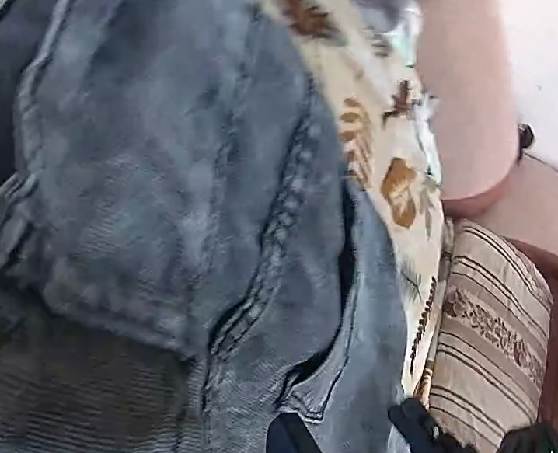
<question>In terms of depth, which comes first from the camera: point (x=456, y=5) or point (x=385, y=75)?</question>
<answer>Point (x=385, y=75)</answer>
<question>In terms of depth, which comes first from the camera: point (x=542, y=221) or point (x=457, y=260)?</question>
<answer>Point (x=457, y=260)</answer>
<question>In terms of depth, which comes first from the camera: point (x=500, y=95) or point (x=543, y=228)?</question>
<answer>Point (x=500, y=95)</answer>
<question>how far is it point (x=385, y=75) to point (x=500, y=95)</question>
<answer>16.1 inches</answer>
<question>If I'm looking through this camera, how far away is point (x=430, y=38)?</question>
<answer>27.7 inches</answer>
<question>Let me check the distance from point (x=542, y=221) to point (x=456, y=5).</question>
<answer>24.0 inches</answer>
